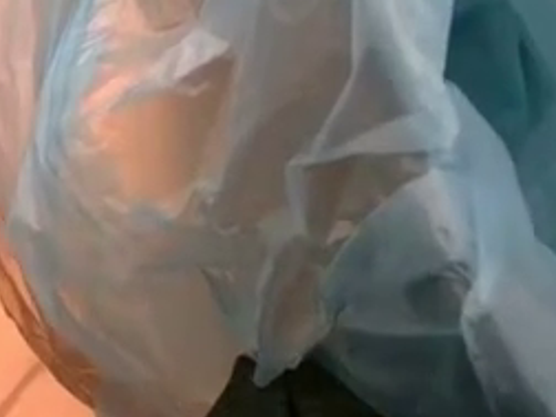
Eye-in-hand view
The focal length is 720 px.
viewer distance to the spot at (378, 3) (centimeters): 8.5
the spot at (67, 157) camera range (centimeters): 10.6
the spot at (237, 279) z distance from camera (centimeters): 9.8
closer: the spot at (415, 115) or the spot at (54, 404): spot at (415, 115)
depth reading for the spot at (184, 193) (centimeters): 9.9
the spot at (323, 358) camera range (centimeters): 9.5
